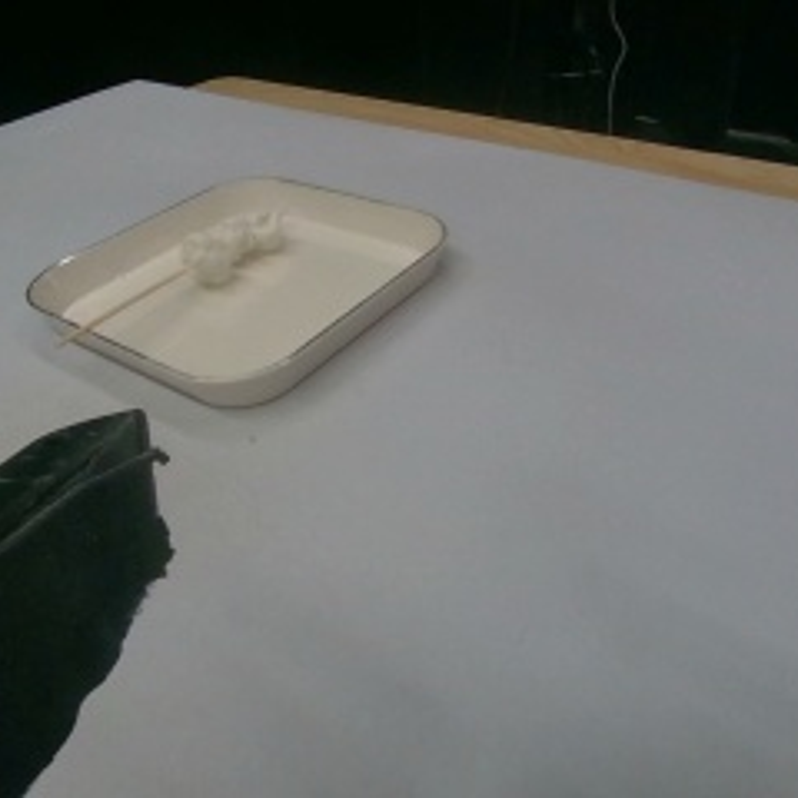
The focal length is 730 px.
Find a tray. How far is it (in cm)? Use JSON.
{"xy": [231, 340], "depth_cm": 30.4}
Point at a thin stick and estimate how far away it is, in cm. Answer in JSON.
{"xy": [184, 274], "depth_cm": 35.4}
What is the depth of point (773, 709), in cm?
16.9
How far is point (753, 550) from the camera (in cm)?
20.5
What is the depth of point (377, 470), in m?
0.241
